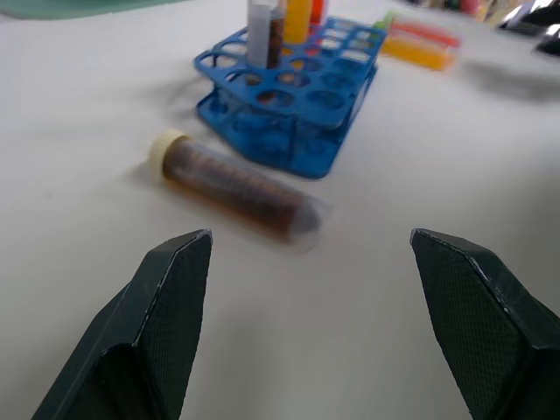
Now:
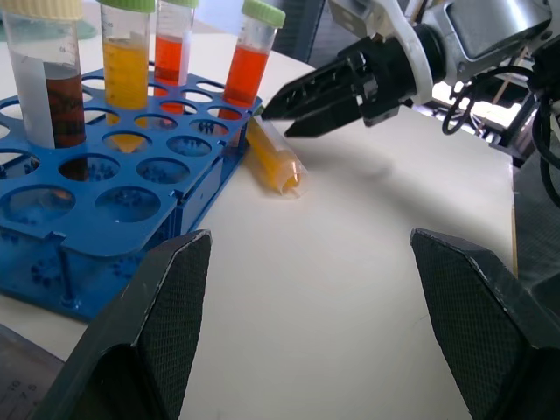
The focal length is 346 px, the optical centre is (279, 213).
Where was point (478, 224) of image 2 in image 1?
out of view
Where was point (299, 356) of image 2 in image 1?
[409, 205]
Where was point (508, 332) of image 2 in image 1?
on the gripper
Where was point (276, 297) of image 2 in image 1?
[388, 172]
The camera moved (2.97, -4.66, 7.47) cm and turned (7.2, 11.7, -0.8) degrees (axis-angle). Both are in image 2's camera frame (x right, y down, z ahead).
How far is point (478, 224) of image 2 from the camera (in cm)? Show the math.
Same point in image 1: out of view, so can't triangulate
Depth ≈ 34.5 cm
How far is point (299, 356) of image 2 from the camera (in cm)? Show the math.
Same point in image 1: (409, 205)
Lens distortion: small
With the camera's turn undone = (409, 205) rotated by (-7.2, -11.7, 0.8) degrees = (333, 249)
Shift in y = 249 - 356 = -107 px
Pixels from centre = 249 - 213 = 36 px
Depth = (focal length × move down - pixels from centre × move ahead) / shift = (346 × (-4.66) - 36 × 7.47) / (-107) = (-1612.36 - 268.92) / (-107) = -1881.28 / (-107) = 17.6 cm
